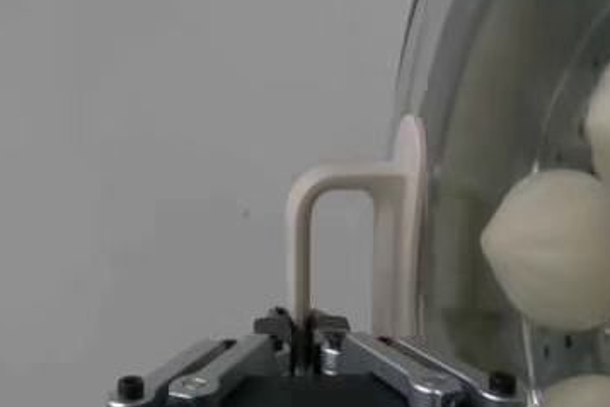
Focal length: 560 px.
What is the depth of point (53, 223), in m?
0.506
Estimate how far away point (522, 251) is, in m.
0.257
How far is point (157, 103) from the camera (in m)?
0.485
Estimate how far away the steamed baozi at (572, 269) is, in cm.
25.1
